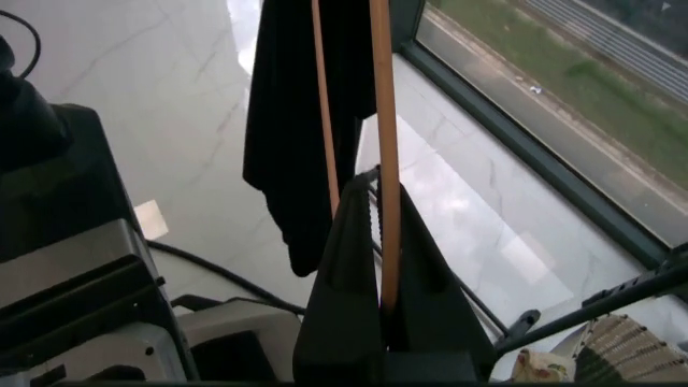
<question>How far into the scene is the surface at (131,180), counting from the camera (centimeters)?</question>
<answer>Roughly 133 cm.</answer>
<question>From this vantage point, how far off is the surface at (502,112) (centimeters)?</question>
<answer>Roughly 158 cm.</answer>
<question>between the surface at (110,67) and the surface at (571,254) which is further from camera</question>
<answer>The surface at (110,67).</answer>
